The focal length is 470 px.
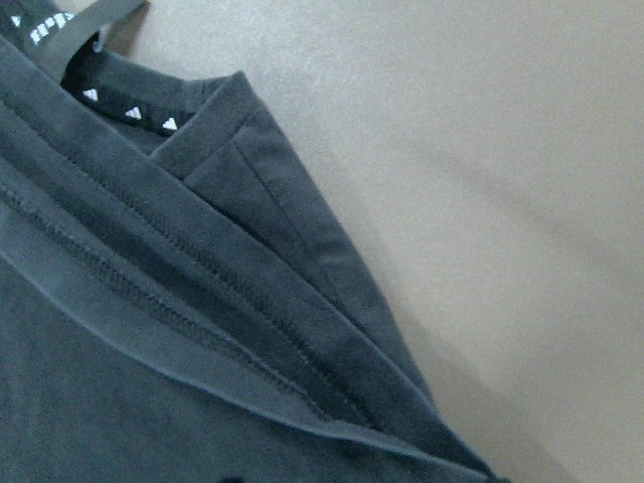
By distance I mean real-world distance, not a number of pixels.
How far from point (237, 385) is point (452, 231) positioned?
9.3cm

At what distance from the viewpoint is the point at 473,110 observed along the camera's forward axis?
0.169 meters

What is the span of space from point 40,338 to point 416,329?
14.8cm

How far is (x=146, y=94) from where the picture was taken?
18.9 centimetres

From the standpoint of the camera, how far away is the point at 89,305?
174mm

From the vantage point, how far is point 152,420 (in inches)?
6.85

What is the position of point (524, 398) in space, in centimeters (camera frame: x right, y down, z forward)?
(6.8, 5.3, 15.6)

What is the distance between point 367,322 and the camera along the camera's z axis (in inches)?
6.37

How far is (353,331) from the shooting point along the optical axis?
159 mm

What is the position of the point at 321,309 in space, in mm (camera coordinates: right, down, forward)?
(-1, 24, 162)

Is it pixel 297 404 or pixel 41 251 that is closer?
pixel 297 404

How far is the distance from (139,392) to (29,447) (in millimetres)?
53

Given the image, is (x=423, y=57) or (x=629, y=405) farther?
(x=423, y=57)

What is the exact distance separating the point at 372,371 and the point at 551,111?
0.111 meters

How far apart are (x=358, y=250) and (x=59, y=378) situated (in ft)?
0.418

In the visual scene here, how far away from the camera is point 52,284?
17.7cm

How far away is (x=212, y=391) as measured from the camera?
16.3cm

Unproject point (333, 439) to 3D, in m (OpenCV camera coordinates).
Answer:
(0.004, 0.068, 0.159)

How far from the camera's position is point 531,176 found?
16.3 cm

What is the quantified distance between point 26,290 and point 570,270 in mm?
208

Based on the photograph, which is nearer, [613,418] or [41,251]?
[613,418]
